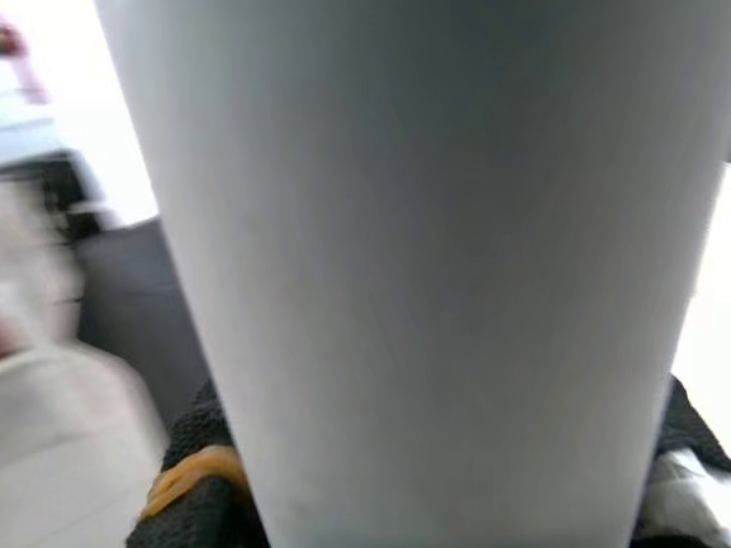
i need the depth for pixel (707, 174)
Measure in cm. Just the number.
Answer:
4.3
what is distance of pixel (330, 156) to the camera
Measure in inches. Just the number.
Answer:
1.5
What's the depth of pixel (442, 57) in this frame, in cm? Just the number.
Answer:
3.5
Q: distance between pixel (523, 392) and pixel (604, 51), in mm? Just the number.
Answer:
30
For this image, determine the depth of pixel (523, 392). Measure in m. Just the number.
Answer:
0.048
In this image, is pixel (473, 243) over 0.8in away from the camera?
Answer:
Yes.
